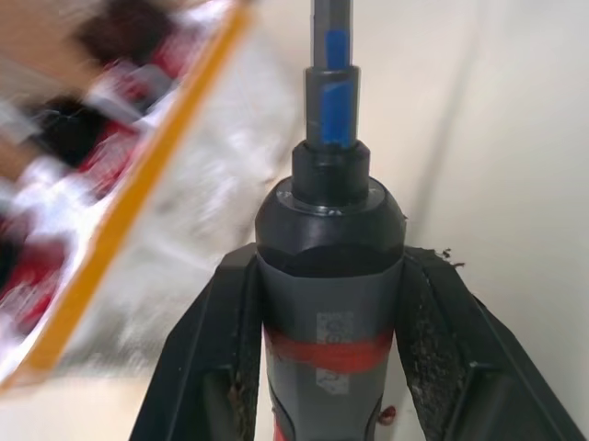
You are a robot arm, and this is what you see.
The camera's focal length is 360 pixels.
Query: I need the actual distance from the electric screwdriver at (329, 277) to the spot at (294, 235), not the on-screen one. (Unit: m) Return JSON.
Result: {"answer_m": 0.011}
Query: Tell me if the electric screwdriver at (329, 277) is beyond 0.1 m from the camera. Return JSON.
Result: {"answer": false}
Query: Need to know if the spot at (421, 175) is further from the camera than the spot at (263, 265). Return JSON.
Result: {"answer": true}
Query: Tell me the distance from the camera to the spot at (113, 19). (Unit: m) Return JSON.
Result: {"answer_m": 0.213}
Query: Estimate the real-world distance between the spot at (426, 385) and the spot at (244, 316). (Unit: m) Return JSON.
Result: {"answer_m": 0.038}
